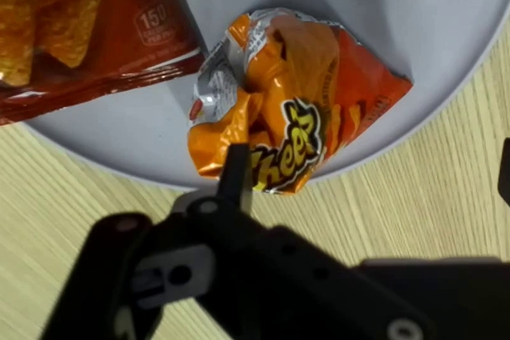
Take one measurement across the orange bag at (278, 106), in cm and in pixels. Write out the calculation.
Real size ≈ 7.2 cm
Endpoints: (211, 53), (336, 152)
Apparent size = √((336 - 211)² + (152 - 53)²) = 159 px
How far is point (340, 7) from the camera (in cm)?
22.0
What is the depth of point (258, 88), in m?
0.181
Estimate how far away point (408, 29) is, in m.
0.226
